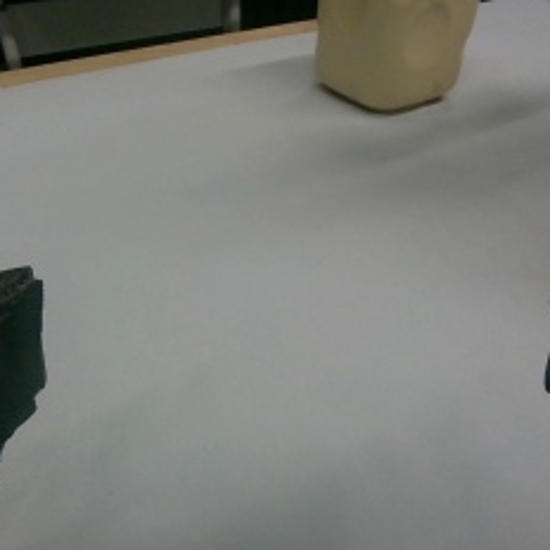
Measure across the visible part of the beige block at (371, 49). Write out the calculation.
Physical span: about 9.7 cm
Edges: (316, 49), (463, 49)
Span in the image = 463 - 316 = 147 px
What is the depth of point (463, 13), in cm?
32.2
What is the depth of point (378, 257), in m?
0.23
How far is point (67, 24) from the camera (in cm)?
159.6
